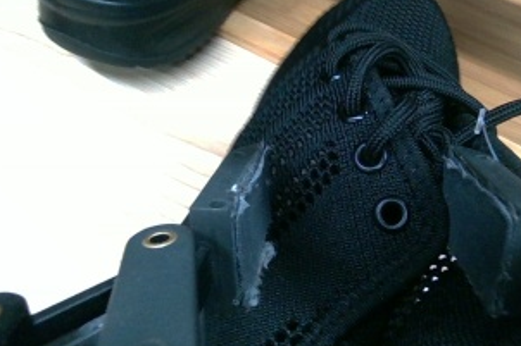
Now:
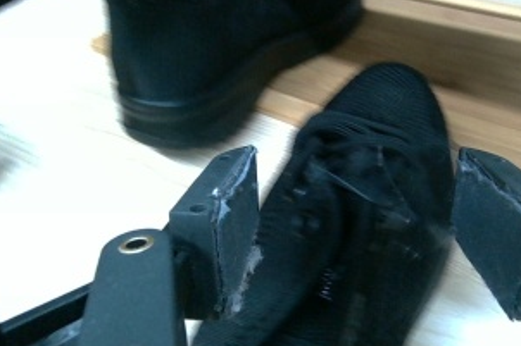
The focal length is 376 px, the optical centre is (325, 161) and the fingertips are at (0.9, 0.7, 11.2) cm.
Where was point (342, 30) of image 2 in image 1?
out of view
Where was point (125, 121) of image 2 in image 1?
[41, 17]
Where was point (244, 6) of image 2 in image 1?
out of view
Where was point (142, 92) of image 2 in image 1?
out of view
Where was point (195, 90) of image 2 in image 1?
out of view
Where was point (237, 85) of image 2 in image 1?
out of view
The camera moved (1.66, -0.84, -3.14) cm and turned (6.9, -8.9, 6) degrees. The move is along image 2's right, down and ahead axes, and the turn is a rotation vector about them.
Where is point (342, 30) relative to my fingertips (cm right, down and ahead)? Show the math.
Same point in image 1: out of view, so can't triangulate
Depth by eye ~ 34.4 cm
Right of the camera = (x - centre x) * depth / focal length = (342 - 325) * 34.4 / 376 = 1.6 cm
Down from the camera = (y - centre y) * depth / focal length = (30 - 161) * 34.4 / 376 = -12.0 cm
Offset = (right, down, depth) - fingertips = (1.6, -12.0, 34.4) - (0.9, 0.7, 11.2) = (0.7, -12.7, 23.2) cm
Is that point where the fingertips would close? no
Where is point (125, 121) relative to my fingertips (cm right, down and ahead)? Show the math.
Same point in image 1: (41, 17)
Lens distortion: small
Corrected for the turn = (41, 17) rotated by (-6.9, 8.9, -6) degrees = (121, 101)
Shift in y = 101 - 121 = -20 px
Pixels from centre = 101 - 161 = -60 px
Depth = (focal length * move down - pixels from centre * move ahead) / shift = (376 * (-0.84) - (-60) * (-3.14)) / (-20) = (-315.84 - 188.4) / (-20) = -504.24 / (-20) = 25.2 cm
Right of the camera = (x - centre x) * depth / focal length = (125 - 325) * 25.2 / 376 = -13.4 cm
Down from the camera = (y - centre y) * depth / focal length = (121 - 161) * 25.2 / 376 = -2.7 cm
Offset = (right, down, depth) - fingertips = (-13.4, -2.7, 25.2) - (0.9, 0.7, 11.2) = (-14.3, -3.4, 14.0) cm
Is that point where the fingertips would close? no
